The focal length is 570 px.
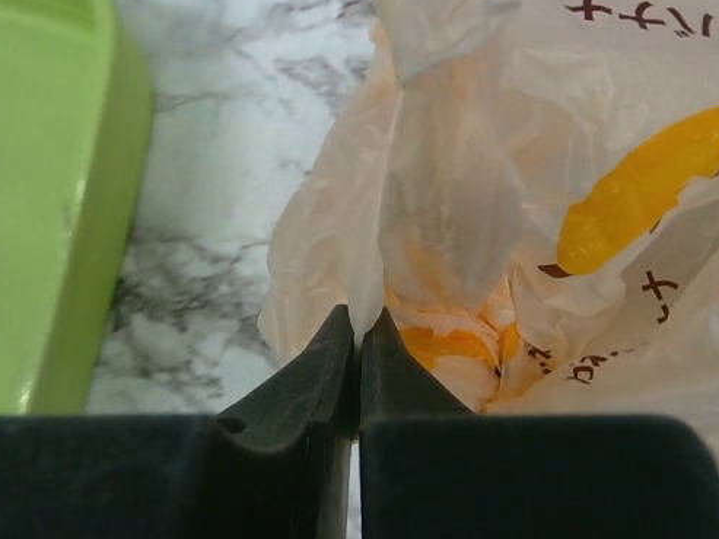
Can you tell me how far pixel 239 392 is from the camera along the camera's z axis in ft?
1.06

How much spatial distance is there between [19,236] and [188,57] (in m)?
0.15

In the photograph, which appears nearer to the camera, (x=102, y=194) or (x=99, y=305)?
(x=102, y=194)

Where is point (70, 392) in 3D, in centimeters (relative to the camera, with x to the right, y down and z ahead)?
(-14.8, 6.3, 30.2)

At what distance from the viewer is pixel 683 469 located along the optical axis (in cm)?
3.1

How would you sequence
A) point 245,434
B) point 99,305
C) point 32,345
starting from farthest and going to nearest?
1. point 99,305
2. point 32,345
3. point 245,434

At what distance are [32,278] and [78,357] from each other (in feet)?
0.25

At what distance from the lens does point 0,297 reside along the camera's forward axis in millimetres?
346

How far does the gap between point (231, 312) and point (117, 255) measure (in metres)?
0.07

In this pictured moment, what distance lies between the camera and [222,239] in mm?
327

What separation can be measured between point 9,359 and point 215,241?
142 mm

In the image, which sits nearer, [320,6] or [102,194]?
[102,194]

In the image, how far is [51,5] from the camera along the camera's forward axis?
332 millimetres

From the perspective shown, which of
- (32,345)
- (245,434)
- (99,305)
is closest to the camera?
(245,434)

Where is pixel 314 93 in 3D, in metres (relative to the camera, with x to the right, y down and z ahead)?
(-0.025, -0.099, 0.318)

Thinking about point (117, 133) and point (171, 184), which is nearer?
point (117, 133)

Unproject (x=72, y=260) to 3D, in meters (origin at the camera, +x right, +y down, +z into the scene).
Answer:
(-0.127, -0.004, 0.259)

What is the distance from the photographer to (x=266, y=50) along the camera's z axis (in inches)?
12.76

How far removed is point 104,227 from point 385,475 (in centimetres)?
28.6

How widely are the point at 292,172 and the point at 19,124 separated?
0.17 metres

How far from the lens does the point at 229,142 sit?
1.073 ft

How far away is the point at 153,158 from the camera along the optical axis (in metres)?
0.34

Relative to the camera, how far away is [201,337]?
0.33 meters
